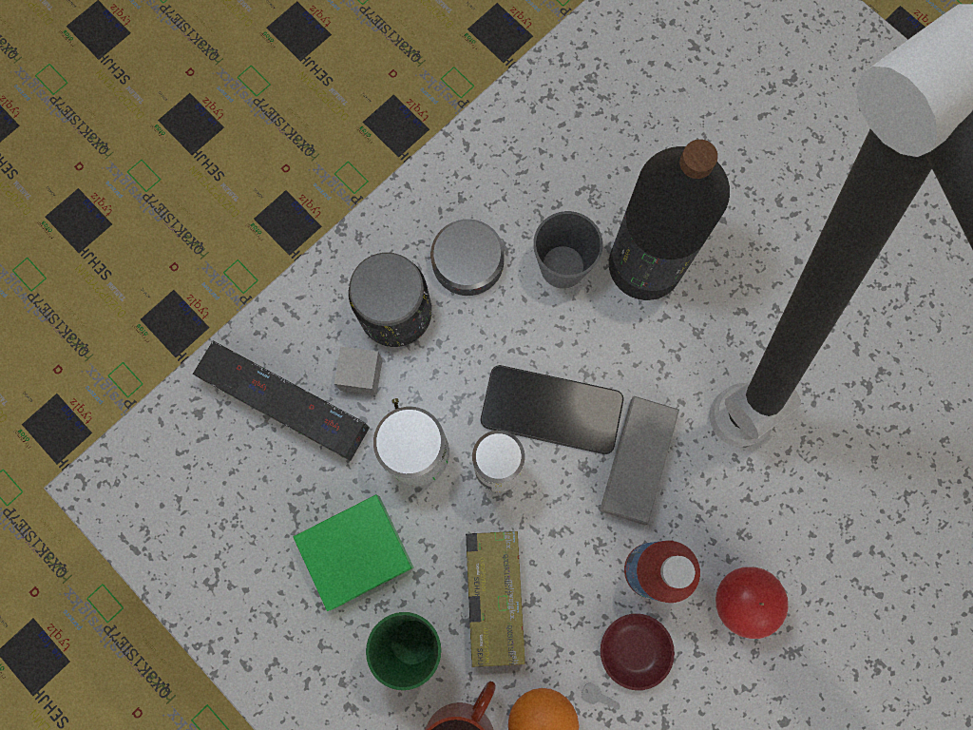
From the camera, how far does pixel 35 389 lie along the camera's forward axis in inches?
72.04

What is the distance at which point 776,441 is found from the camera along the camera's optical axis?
1.094m

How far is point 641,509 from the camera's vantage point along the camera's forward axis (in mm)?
1051

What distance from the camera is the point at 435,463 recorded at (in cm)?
98.5

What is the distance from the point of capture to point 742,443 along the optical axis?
3.489ft

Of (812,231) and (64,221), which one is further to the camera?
(64,221)

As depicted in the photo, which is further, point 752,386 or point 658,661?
point 658,661

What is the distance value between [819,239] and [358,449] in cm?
60.5

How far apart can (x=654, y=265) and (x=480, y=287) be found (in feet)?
0.683

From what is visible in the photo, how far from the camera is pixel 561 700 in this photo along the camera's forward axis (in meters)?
0.992

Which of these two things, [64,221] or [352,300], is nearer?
[352,300]

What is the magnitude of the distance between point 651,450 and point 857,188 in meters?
0.535

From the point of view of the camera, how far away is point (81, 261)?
1880 millimetres

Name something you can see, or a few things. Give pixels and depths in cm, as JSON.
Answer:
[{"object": "block", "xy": [639, 460], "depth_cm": 106.2}]

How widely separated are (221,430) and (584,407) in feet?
1.364

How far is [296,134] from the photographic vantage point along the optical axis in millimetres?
1929

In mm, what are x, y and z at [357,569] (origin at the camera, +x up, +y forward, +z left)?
(-220, 1036, 138)

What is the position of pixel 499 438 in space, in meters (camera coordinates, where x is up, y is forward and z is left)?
(-0.074, 0.963, -0.013)
